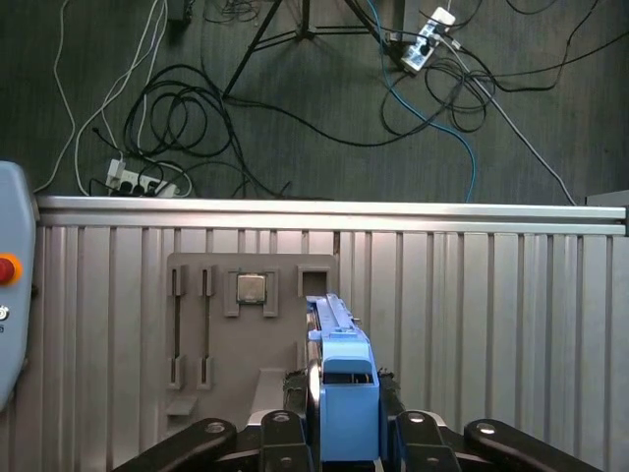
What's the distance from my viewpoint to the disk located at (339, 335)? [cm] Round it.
Depth: 15cm.

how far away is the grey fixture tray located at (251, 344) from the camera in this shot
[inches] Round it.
The camera is 19in from the grey fixture tray located at (251, 344).

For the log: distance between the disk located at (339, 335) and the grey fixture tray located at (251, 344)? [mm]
Roughly 348mm.

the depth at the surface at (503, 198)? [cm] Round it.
Depth: 134cm.

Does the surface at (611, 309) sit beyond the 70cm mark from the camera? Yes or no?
no

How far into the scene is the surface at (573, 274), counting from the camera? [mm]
Maybe 498mm.

